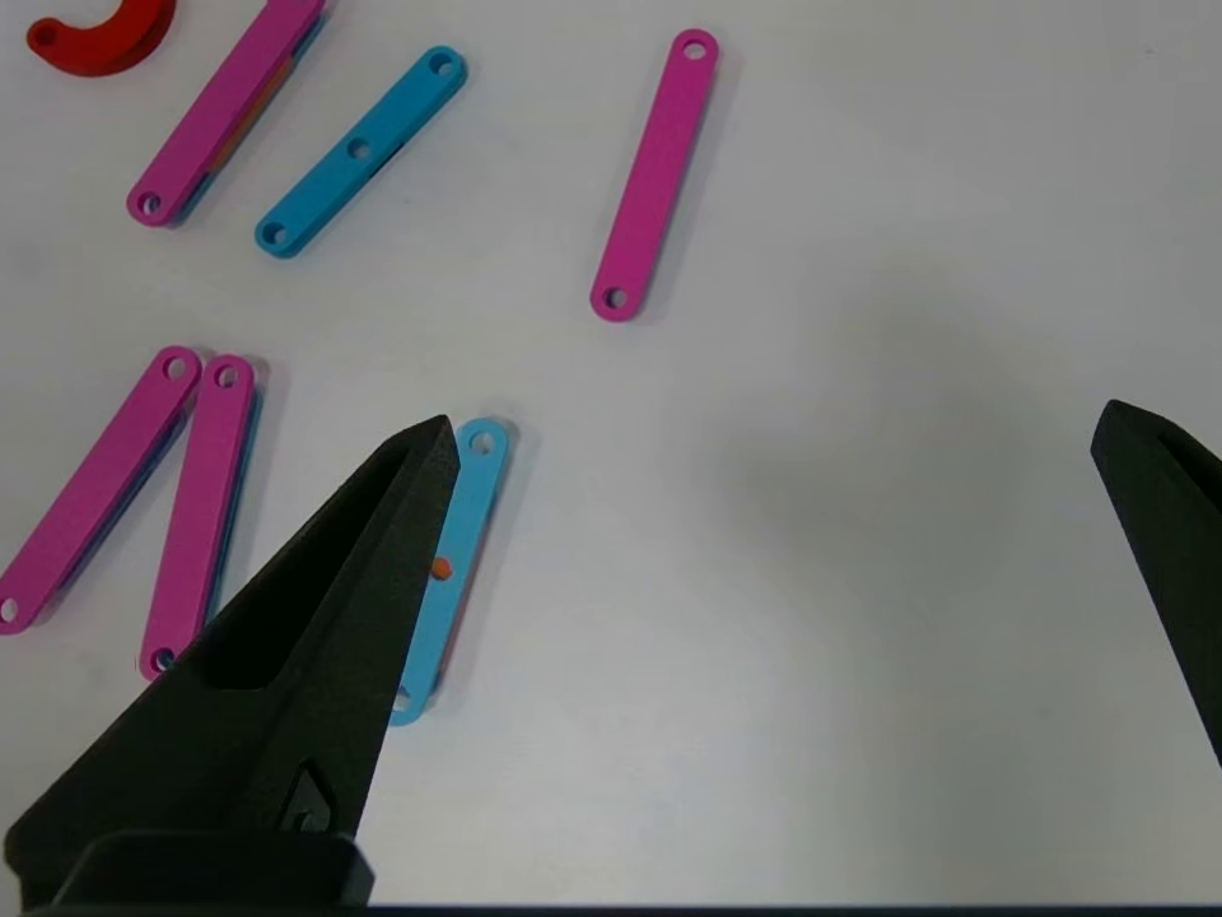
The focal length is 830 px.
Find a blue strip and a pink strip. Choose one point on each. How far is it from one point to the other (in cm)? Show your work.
Blue strip: pixel (437, 74), depth ~ 35.0 cm
Pink strip: pixel (110, 473), depth ~ 32.6 cm
Offset across the image ~ 20.9 cm
Depth offset = 35.0 - 32.6 = 2.4 cm
Straight-line distance = sqrt(offset across the image**2 + depth offset**2) = sqrt(20.9**2 + 2.4**2) = 21.0 cm
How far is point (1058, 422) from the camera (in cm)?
32.8
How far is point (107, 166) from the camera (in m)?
0.36
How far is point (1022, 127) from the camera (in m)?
0.35
